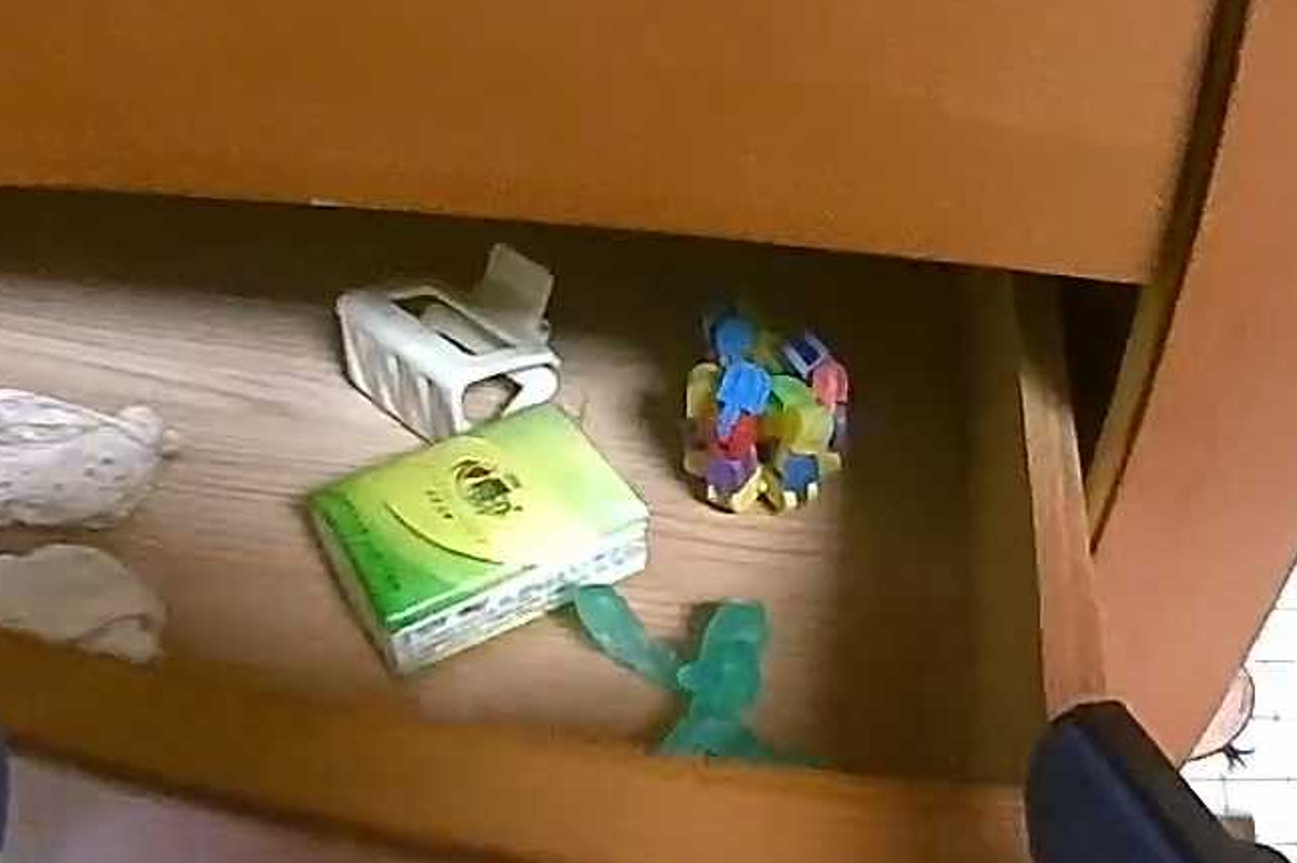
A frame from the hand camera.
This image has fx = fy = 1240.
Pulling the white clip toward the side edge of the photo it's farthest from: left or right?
right

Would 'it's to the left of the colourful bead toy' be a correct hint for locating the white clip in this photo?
yes

